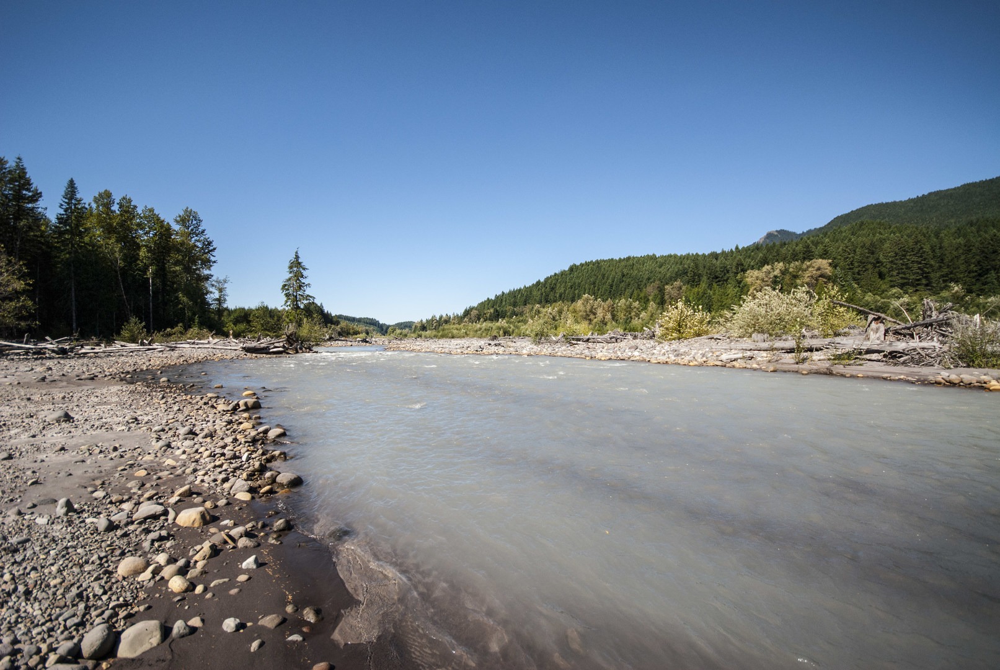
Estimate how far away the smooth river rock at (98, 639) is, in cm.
222.3
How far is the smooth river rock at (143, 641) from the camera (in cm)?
232.4
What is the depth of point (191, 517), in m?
3.863
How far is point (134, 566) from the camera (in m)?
3.029
